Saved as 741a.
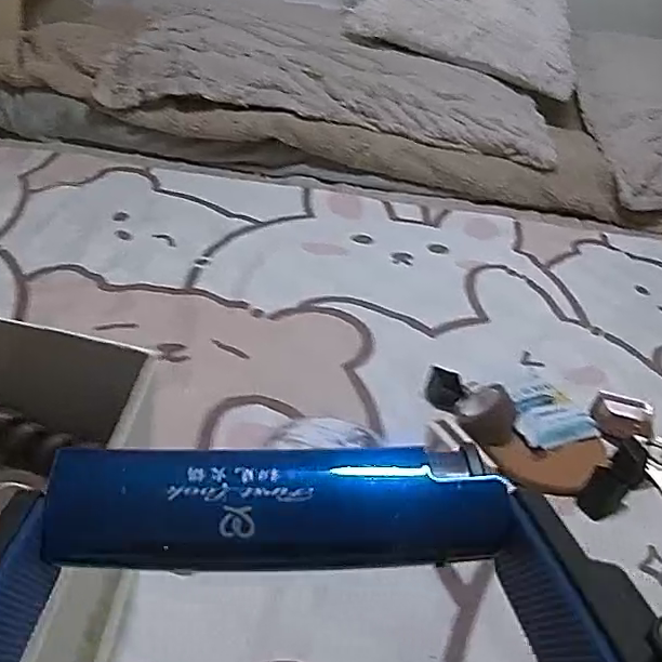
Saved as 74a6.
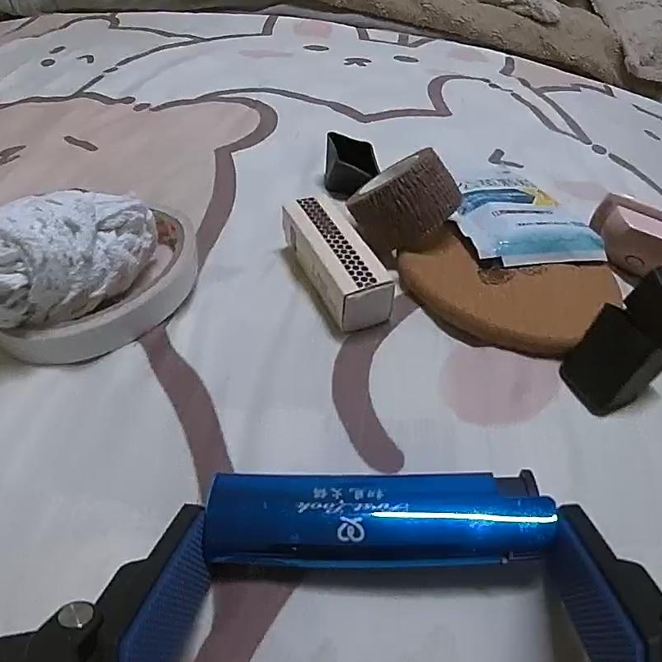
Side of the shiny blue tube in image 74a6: right.
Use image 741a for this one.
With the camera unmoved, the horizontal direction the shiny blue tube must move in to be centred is right.
